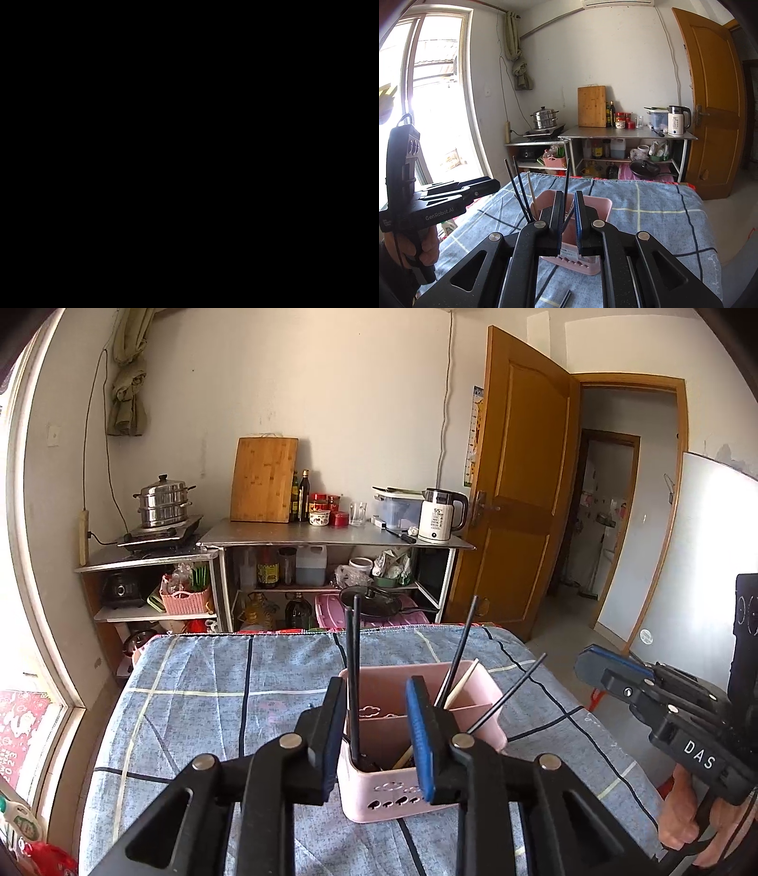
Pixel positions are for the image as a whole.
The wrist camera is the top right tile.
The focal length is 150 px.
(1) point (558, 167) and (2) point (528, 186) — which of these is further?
(1) point (558, 167)

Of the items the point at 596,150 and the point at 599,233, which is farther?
the point at 596,150

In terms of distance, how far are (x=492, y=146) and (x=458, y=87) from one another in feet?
2.46

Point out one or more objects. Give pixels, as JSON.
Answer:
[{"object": "window", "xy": [433, 94]}, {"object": "pink utensil holder", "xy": [598, 207]}, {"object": "black chopstick", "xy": [566, 187]}]

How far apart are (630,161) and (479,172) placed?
5.178ft

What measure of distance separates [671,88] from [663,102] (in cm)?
19.9

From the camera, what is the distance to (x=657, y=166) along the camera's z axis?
113.0 centimetres

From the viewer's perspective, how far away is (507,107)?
1.44 m

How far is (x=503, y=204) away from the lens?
48.0cm

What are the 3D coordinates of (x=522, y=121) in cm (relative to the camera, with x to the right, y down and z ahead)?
(-54.8, -45.2, 167.7)

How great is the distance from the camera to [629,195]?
44.1 centimetres

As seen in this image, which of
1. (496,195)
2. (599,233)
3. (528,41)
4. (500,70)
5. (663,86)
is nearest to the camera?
(599,233)

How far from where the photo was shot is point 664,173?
3.544ft

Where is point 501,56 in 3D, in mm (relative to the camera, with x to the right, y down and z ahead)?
(-737, -1147, 1207)

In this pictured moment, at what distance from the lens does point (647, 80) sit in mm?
1154

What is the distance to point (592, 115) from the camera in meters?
1.46

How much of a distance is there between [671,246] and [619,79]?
4.865 ft

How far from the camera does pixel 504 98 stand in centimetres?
138.2
